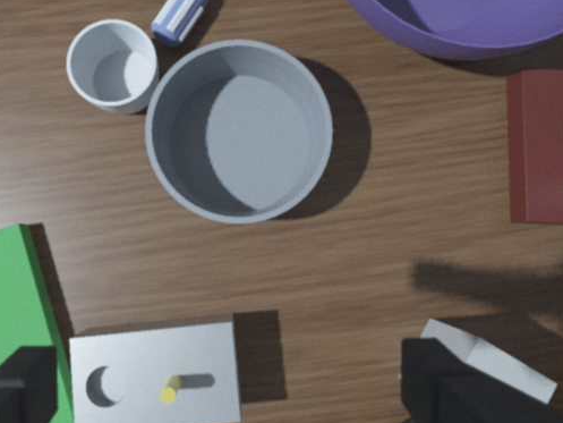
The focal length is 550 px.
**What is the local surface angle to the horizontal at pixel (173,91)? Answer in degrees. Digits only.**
83

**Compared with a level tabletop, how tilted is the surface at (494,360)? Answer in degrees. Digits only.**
0

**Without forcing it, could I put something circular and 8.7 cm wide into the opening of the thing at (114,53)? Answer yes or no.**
no

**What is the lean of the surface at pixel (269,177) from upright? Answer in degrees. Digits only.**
90

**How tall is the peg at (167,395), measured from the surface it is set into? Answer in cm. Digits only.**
2.5

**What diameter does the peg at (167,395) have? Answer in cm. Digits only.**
0.7

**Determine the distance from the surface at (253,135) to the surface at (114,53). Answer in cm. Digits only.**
10.3

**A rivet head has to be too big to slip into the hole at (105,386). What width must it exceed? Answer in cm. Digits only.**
2.2

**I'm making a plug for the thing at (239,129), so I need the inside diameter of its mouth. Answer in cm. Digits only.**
9.8

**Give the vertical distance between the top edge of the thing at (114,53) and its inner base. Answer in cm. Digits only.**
3.5

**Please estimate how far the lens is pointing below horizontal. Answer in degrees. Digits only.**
84

